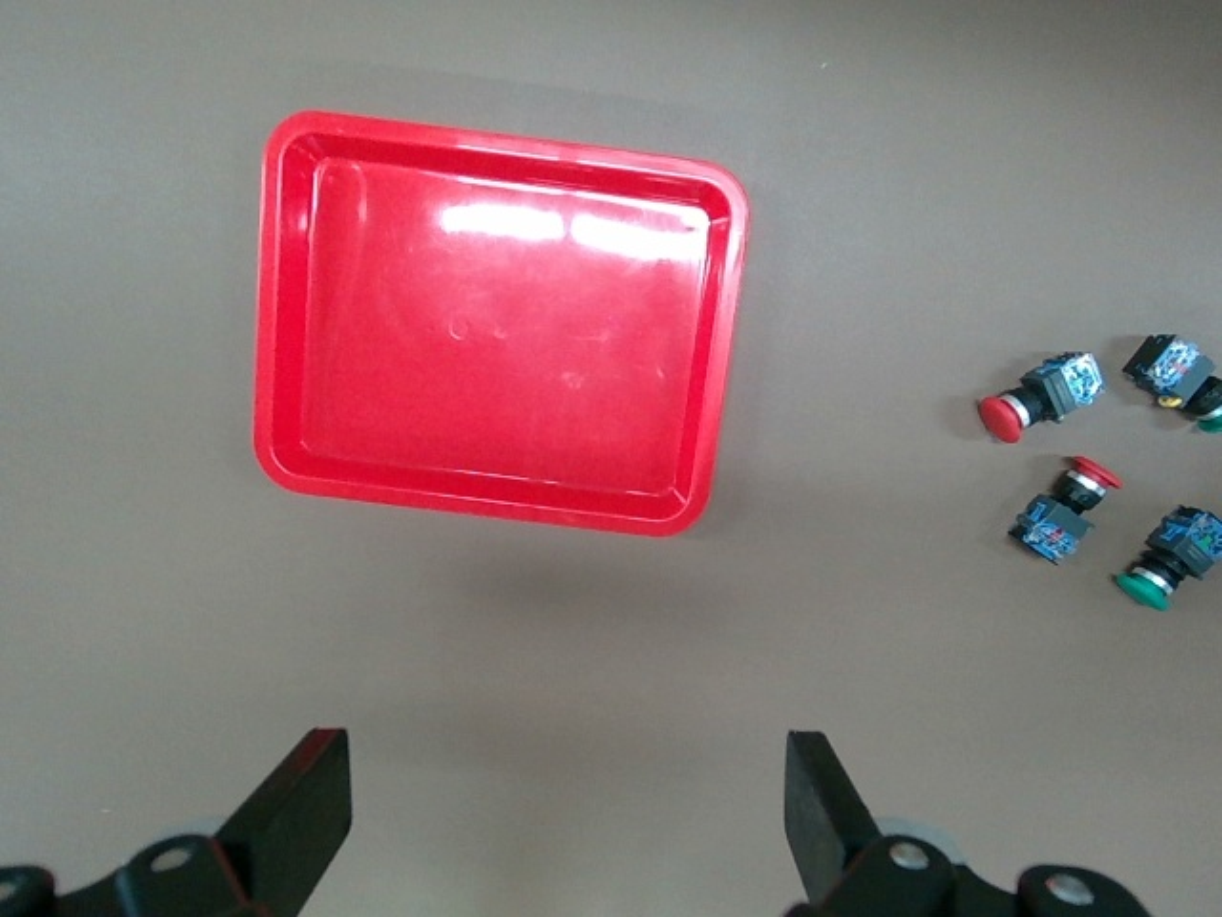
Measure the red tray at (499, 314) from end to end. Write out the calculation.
Actual span ≈ 32.7 cm
Edges: (260, 295), (728, 355)
Span in the image = √((728 - 260)² + (355 - 295)²) = 472 px
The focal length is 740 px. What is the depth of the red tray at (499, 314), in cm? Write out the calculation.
Depth = focal length · actual span / span in the image = 740 · 32.7 / 472 = 51.3 cm
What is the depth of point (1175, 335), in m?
0.54
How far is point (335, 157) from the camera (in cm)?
51.7
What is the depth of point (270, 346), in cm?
51.4
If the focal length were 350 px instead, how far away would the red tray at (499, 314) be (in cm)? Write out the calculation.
Depth = focal length · actual span / span in the image = 350 · 32.7 / 472 = 24.2 cm
